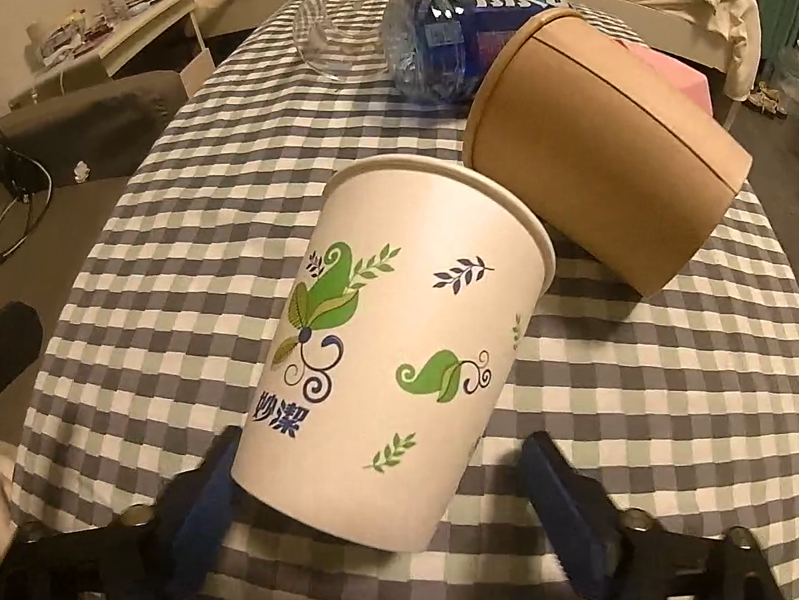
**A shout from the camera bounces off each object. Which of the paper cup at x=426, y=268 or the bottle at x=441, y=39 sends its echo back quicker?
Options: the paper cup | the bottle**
the paper cup

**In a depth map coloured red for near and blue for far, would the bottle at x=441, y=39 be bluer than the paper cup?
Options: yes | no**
yes

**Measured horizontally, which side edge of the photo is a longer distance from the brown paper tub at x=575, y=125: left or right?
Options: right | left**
left

